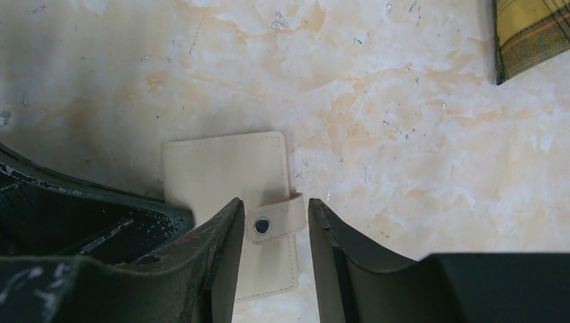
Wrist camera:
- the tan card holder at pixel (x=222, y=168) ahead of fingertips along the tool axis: 31 mm
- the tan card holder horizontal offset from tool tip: 34 mm left
